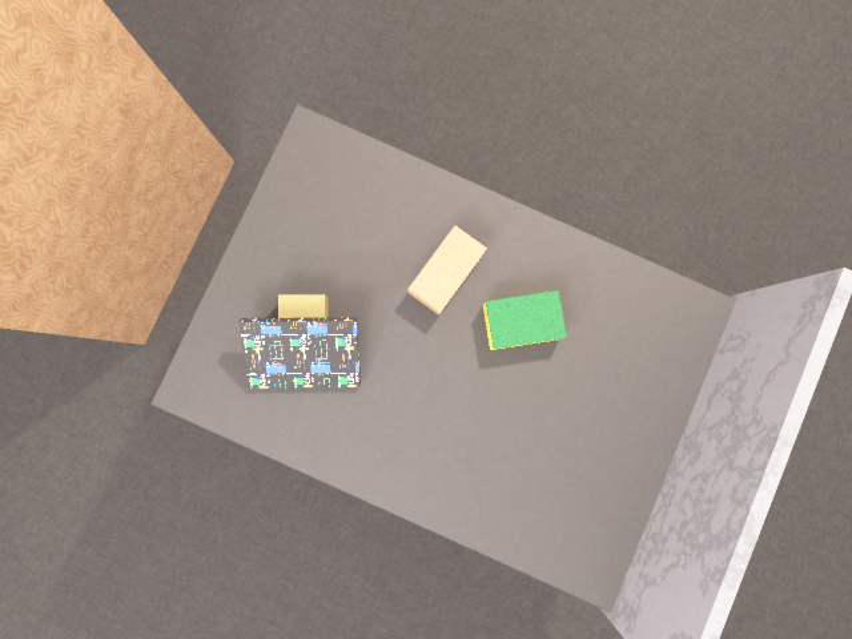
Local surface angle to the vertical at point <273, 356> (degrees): 57°
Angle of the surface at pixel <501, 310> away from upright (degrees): 90°
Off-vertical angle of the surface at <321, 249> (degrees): 90°
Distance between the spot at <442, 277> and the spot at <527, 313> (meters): 0.14 metres
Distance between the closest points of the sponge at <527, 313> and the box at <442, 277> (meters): 0.05 metres
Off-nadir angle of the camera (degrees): 5°
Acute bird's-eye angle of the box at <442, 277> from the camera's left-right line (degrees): 54°
